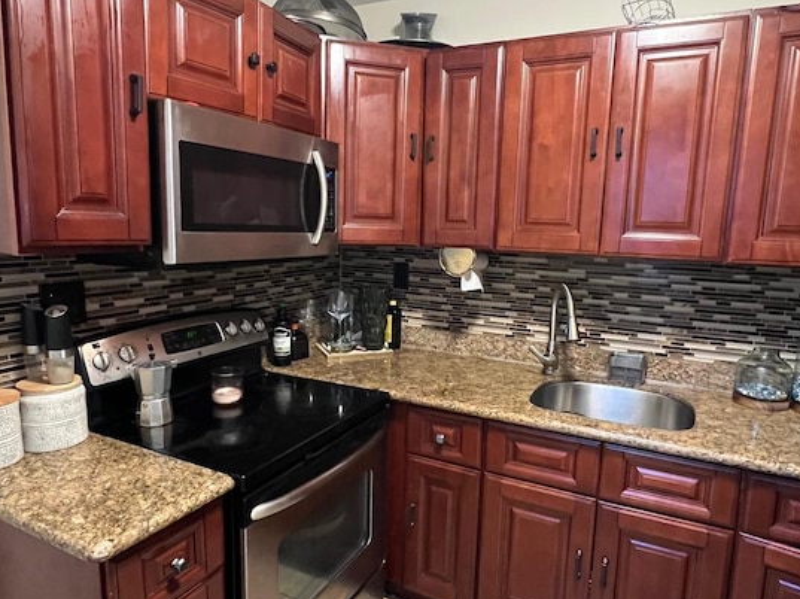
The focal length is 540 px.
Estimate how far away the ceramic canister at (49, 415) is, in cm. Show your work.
Edge pixels: (46, 383), (46, 453)
Actual span ≈ 16.6 cm
Span in pixels = 453 - 383 = 70 px
Depth = focal length · actual span / span in pixels = 540 · 16.6 / 70 = 128.1 cm
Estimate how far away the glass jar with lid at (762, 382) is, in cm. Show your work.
Edge pixels: (766, 348), (766, 408)
Actual span ≈ 20.4 cm
Span in pixels = 408 - 348 = 60 px
Depth = focal length · actual span / span in pixels = 540 · 20.4 / 60 = 183.6 cm
